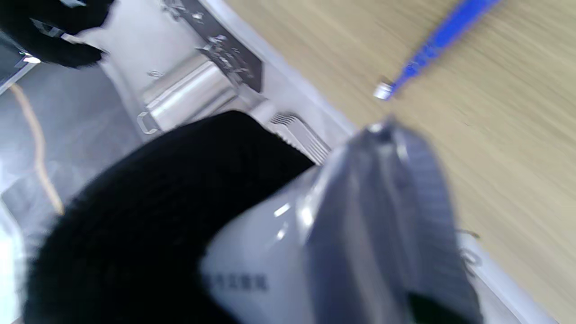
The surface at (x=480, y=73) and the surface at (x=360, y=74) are 18 centimetres apart.
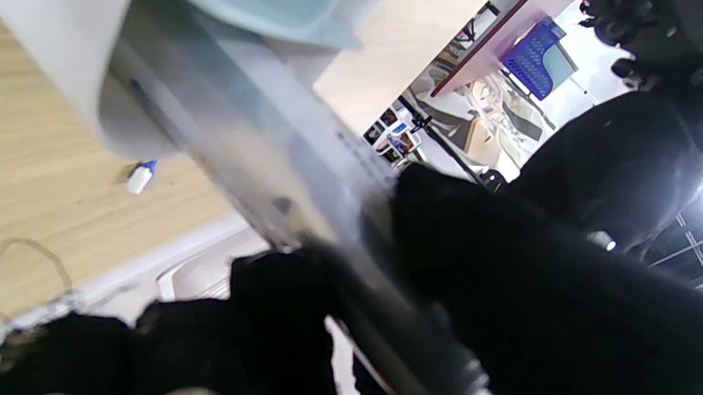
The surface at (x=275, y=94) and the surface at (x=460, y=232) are 5 centimetres apart.
